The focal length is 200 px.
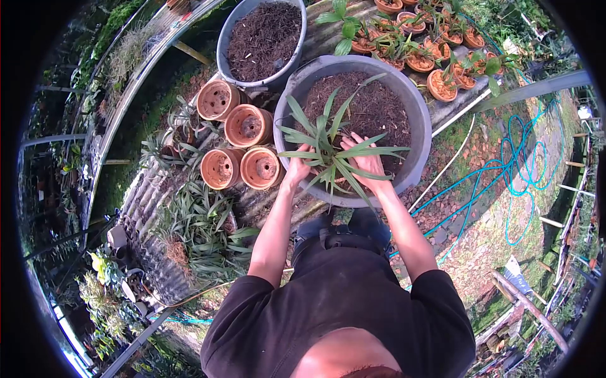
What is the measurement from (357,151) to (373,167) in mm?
72

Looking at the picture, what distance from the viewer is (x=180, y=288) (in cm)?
107.9

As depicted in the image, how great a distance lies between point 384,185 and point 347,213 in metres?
0.951

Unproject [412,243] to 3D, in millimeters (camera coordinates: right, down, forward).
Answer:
(233, 119, 408)

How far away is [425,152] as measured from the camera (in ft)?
1.854

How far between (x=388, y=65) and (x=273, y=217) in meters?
0.629

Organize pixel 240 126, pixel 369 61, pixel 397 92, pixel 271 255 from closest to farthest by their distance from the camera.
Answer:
pixel 271 255, pixel 369 61, pixel 397 92, pixel 240 126

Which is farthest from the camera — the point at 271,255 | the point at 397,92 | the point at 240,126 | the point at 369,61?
the point at 240,126

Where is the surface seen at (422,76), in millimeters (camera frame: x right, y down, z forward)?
(507, -550, 683)

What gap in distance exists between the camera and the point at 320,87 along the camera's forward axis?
0.629m

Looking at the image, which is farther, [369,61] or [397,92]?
[397,92]

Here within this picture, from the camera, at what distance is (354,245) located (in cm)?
45.9

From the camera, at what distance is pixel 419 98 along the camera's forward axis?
0.536m

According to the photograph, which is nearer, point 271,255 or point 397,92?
point 271,255

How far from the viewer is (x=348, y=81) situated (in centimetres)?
61.9

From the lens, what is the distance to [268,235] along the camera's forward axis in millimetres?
453

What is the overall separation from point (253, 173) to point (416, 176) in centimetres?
58.7

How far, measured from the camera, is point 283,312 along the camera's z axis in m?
0.236

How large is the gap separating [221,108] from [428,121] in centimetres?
75.0

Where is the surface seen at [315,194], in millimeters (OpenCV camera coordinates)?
(2, 2, 630)

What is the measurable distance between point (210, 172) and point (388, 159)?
0.684 m

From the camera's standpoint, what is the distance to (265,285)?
0.323 metres
